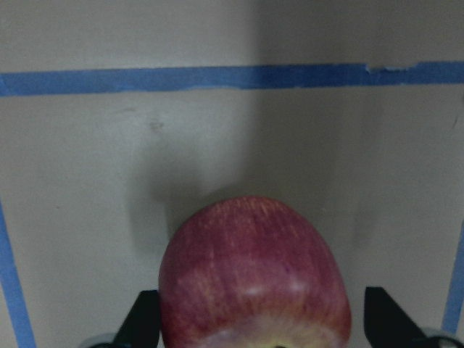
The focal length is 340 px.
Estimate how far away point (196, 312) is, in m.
0.120
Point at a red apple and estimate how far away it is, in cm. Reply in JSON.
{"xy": [250, 279], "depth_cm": 12.0}
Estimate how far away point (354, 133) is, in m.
0.159
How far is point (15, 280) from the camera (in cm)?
17.4
